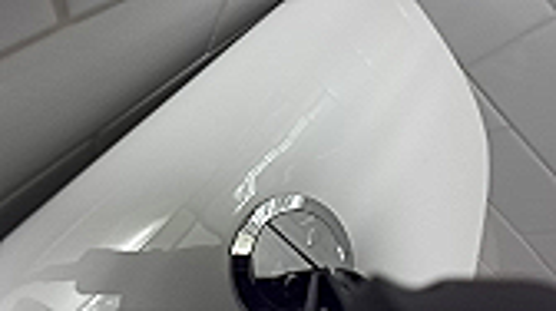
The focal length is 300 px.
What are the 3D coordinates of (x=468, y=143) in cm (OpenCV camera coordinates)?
(13.9, -1.4, 21.1)

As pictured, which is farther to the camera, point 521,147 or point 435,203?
point 521,147

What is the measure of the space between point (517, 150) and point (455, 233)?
203 mm

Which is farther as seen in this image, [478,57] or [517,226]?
[517,226]

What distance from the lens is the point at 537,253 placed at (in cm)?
37.4

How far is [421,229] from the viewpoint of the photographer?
171 mm

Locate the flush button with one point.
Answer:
(289, 243)

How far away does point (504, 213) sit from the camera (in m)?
0.366

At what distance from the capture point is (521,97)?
0.279 meters

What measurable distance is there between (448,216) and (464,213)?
0.018m

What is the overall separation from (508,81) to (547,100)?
37mm

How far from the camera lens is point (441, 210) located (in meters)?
0.180

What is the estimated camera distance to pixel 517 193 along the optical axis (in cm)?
34.0

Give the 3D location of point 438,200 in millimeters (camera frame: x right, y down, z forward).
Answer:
(101, 23, 181)

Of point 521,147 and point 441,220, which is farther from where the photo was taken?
point 521,147

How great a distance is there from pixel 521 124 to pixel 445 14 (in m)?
0.133

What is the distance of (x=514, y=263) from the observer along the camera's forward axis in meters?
0.407

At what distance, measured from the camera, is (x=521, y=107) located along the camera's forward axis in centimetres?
28.4
